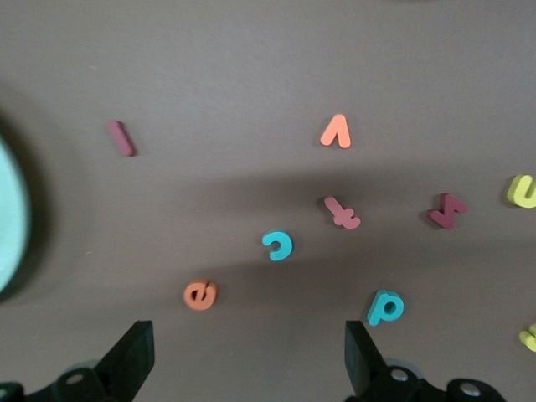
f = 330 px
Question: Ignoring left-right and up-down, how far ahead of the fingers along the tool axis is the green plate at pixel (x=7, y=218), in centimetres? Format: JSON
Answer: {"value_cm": 8.8}

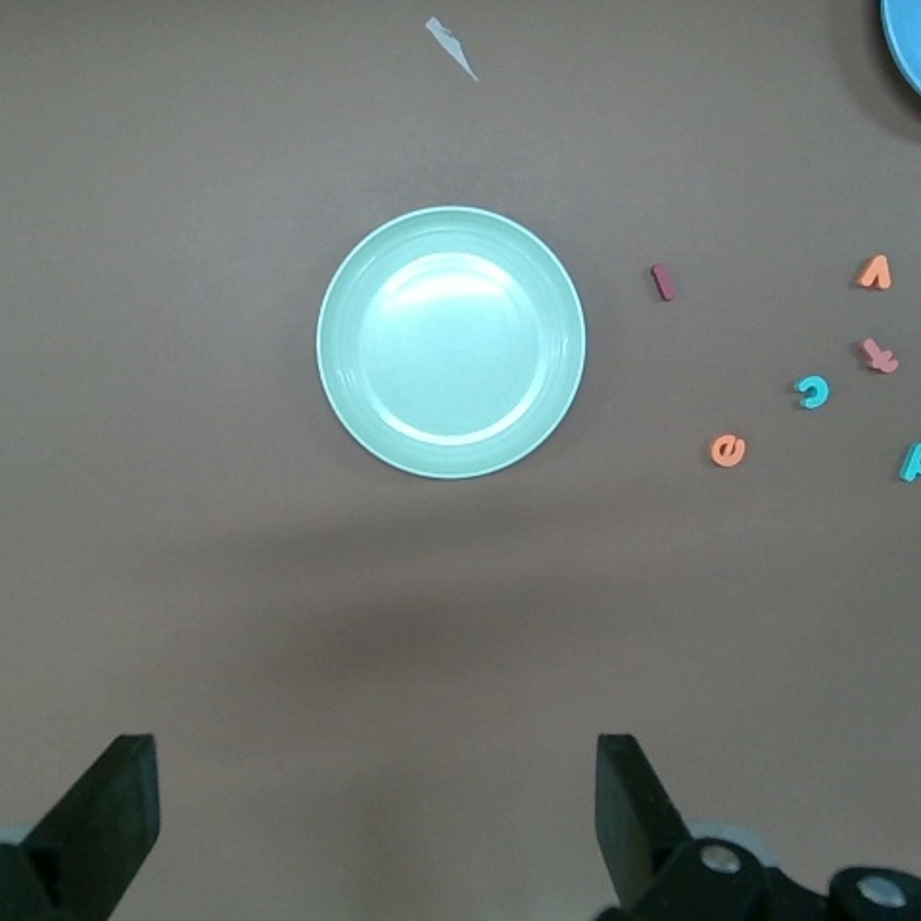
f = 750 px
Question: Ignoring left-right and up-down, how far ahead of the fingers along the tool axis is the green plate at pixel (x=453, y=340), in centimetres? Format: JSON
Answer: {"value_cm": 41.1}

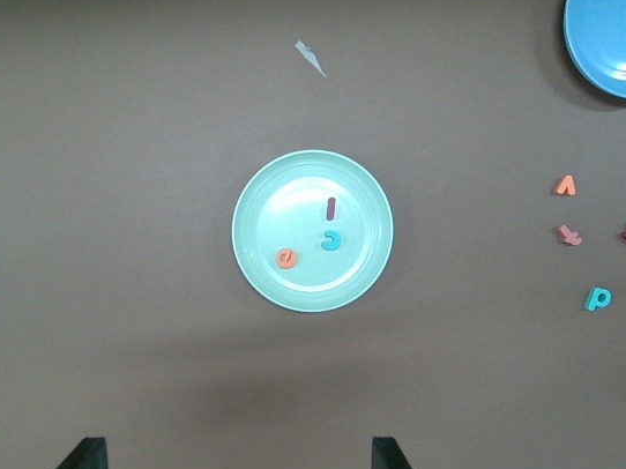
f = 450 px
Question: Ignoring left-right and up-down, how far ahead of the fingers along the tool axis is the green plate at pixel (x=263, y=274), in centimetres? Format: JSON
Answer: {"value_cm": 40.4}

